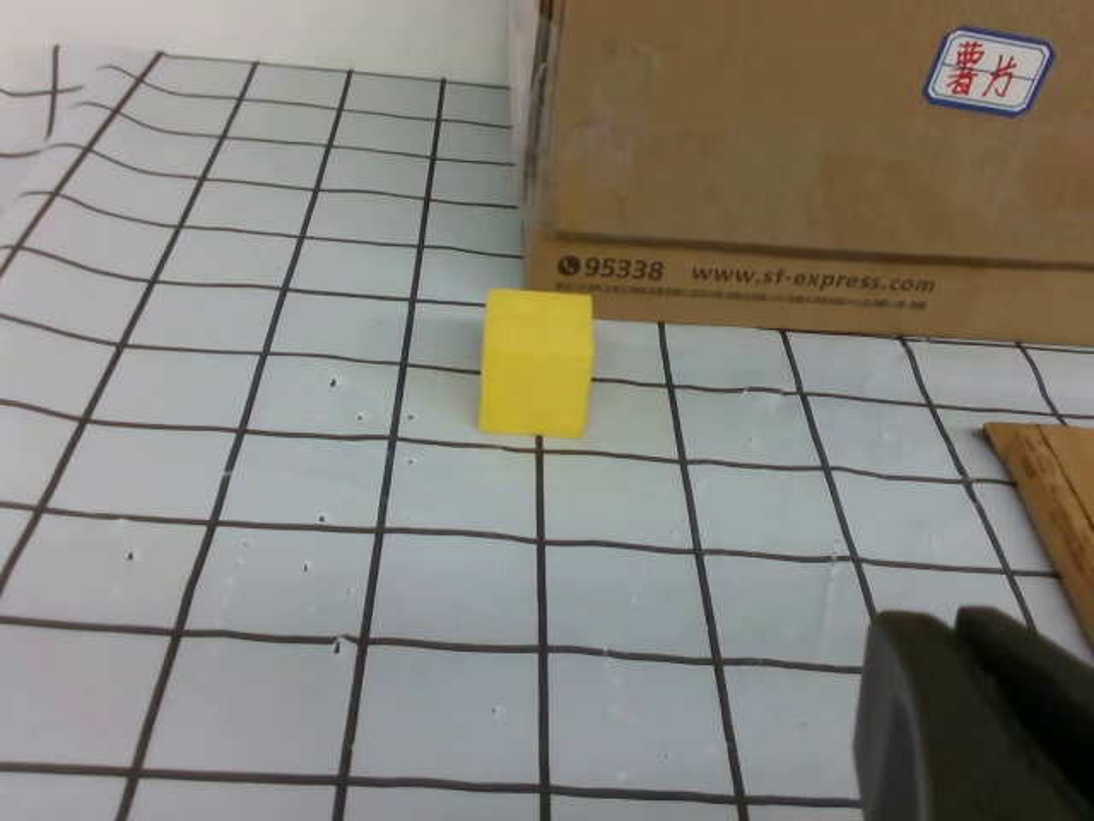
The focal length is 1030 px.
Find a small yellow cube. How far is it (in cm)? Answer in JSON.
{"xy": [537, 360], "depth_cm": 32.8}
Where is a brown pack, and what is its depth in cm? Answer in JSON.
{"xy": [1053, 490], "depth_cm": 33.5}
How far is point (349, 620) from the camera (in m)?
0.285
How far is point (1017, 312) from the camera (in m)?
0.406
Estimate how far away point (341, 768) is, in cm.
25.2
